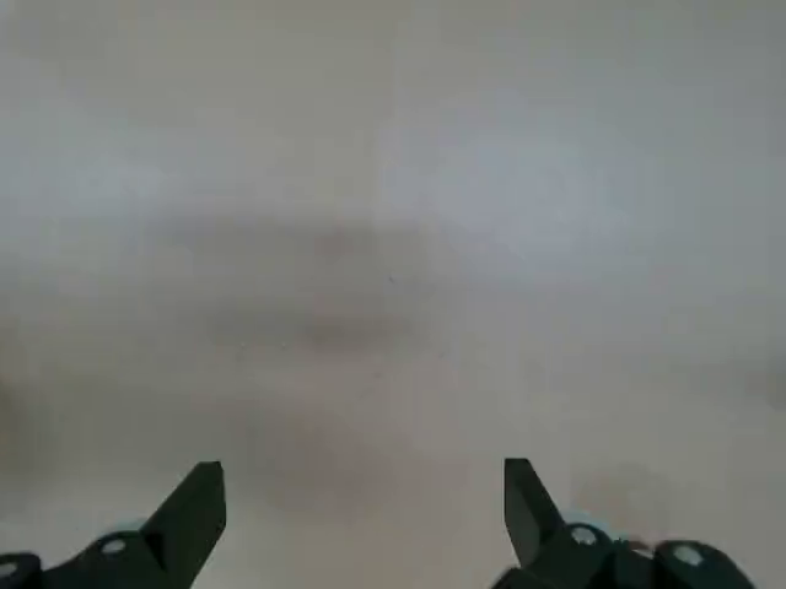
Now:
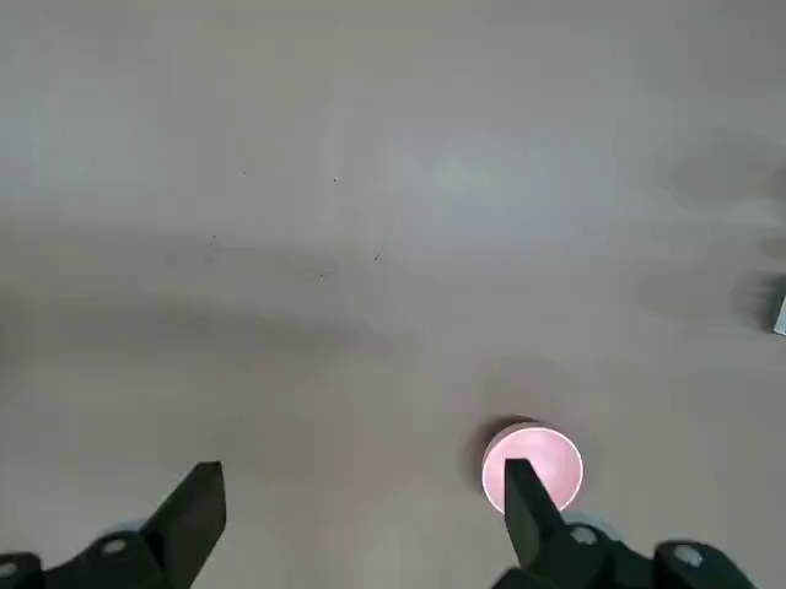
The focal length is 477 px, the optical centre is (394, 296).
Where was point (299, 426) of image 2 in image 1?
[351, 543]
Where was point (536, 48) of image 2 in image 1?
[629, 95]
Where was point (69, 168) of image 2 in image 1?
[93, 264]
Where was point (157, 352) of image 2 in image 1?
[193, 461]
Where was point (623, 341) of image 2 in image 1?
[750, 449]
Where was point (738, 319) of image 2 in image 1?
out of view
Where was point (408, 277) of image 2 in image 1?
[475, 376]
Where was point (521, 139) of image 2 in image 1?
[612, 207]
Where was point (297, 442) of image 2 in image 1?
[350, 561]
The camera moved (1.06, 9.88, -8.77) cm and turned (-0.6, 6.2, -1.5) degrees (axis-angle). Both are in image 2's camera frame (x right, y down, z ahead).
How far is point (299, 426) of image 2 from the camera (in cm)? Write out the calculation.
Match in image 1: (351, 543)
Lens distortion: small
Corrected for the turn = (351, 543) rotated by (0.6, -6.2, 1.5) degrees = (292, 539)
Disparity in y = 539 − 426 = 113 px
Pixels from centre = 539 − 296 = 243 px
Depth = (focal length × move down − pixels from centre × move ahead) ÷ disparity = (477 × 9.88 − 243 × (-8.77)) ÷ 113 = (4712.76 − (-2131.11)) ÷ 113 = 6843.87 ÷ 113 = 60.6 cm
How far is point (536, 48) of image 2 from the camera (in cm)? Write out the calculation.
Match in image 1: (629, 95)
Lens distortion: small
Corrected for the turn = (629, 95) rotated by (0.6, -6.2, 1.5) degrees = (574, 104)
Disparity in y = 104 − 48 = 56 px
Pixels from centre = 104 − 296 = -192 px
Depth = (focal length × move down − pixels from centre × move ahead) ÷ disparity = (477 × 9.88 − (-192) × (-8.77)) ÷ 56 = (4712.76 − 1683.84) ÷ 56 = 3028.92 ÷ 56 = 54.1 cm
